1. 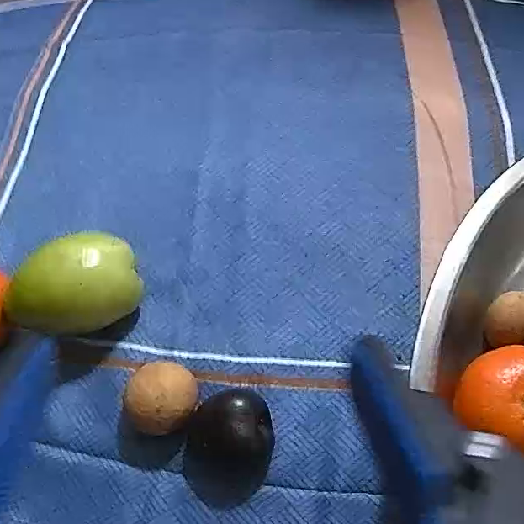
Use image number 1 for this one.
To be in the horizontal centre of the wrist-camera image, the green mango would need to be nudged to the right.
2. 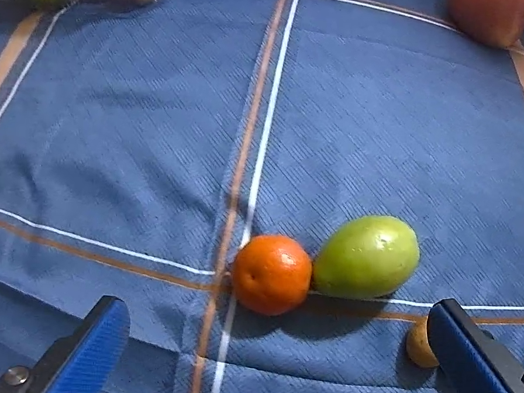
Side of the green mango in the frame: right.
